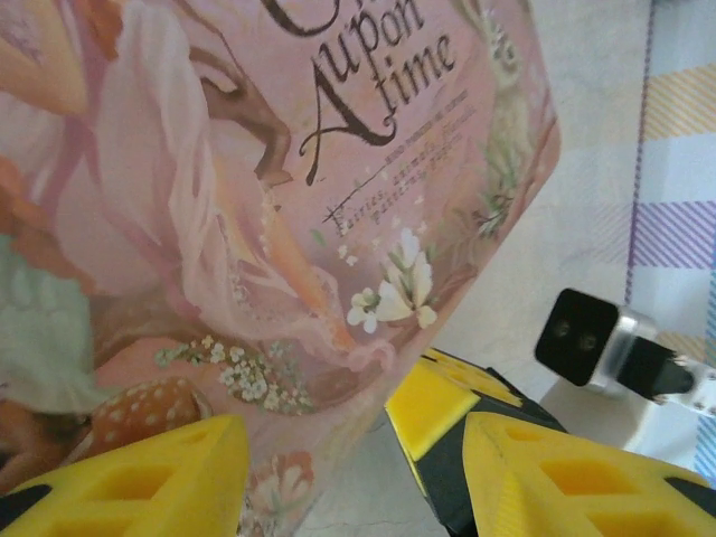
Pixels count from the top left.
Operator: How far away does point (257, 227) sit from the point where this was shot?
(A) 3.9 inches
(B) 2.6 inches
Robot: (A) 3.9 inches
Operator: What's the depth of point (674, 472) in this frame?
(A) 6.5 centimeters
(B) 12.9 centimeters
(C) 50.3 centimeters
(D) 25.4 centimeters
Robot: (A) 6.5 centimeters
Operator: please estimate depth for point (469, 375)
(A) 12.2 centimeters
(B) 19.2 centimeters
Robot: (B) 19.2 centimeters
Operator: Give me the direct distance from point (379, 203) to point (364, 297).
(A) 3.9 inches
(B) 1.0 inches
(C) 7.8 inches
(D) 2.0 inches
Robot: (B) 1.0 inches
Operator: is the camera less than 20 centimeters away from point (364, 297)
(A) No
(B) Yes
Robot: (B) Yes
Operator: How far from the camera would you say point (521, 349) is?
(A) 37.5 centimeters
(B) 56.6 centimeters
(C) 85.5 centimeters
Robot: (A) 37.5 centimeters
